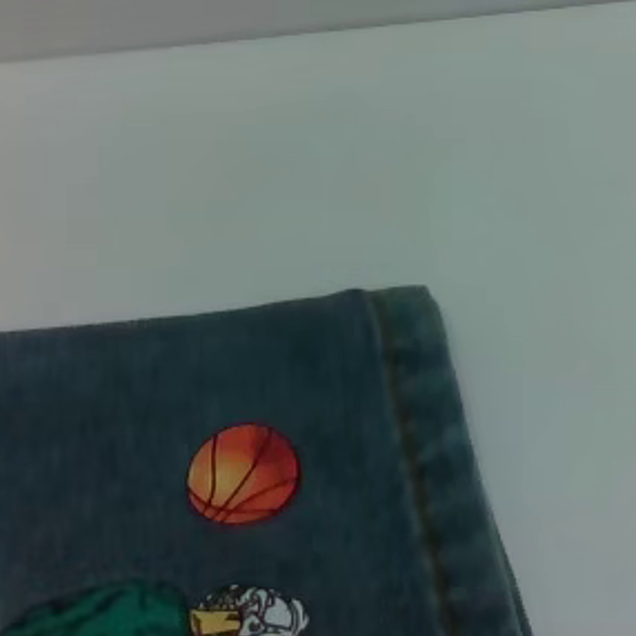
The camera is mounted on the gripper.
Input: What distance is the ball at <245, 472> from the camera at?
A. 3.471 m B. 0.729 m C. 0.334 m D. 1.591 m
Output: C. 0.334 m
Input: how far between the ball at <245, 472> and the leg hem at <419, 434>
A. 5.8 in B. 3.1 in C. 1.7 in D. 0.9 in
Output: C. 1.7 in
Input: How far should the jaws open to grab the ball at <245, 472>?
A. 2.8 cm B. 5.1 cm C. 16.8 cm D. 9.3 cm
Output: A. 2.8 cm
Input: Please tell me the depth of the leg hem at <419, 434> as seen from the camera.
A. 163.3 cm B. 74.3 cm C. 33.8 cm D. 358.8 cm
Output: C. 33.8 cm
